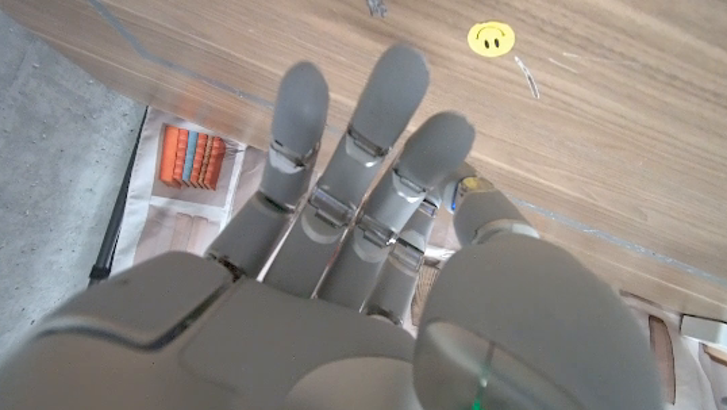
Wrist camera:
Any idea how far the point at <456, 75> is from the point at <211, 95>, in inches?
Approximately 13.6 in.
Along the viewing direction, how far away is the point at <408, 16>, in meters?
I'd say 0.180 m.
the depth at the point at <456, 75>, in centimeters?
21.1 cm or so.
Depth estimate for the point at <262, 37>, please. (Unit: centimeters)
25.0 cm or so.
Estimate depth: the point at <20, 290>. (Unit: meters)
It's about 0.522 m away.
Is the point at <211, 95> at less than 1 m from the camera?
Yes
